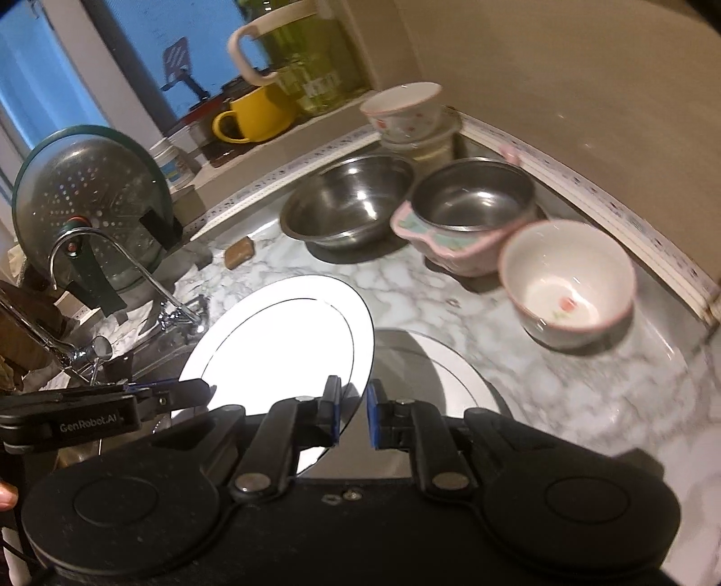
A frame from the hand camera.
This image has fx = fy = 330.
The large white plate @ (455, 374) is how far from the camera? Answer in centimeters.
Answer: 22.4
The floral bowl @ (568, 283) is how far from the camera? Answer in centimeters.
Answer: 25.7
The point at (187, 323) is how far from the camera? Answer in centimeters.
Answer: 45.2
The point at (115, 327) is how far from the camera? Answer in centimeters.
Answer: 54.4
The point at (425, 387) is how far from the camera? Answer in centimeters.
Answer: 23.3
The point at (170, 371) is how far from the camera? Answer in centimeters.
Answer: 45.2
